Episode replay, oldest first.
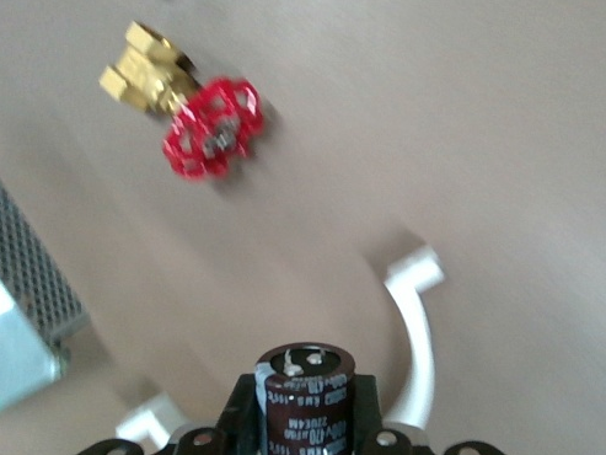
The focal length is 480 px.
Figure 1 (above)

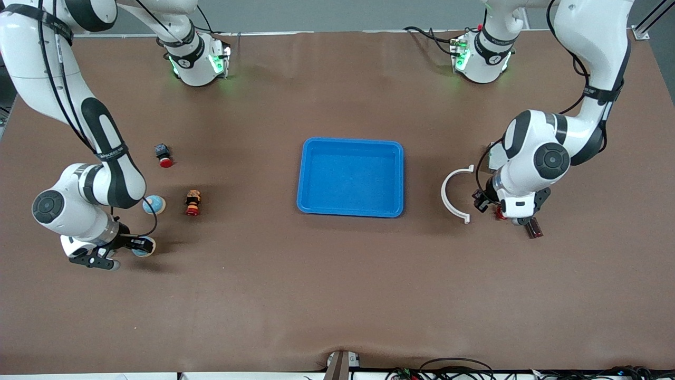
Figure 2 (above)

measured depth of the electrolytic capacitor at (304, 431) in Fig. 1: 13 cm.
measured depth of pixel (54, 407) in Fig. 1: 30 cm.
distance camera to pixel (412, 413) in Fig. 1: 23 cm.
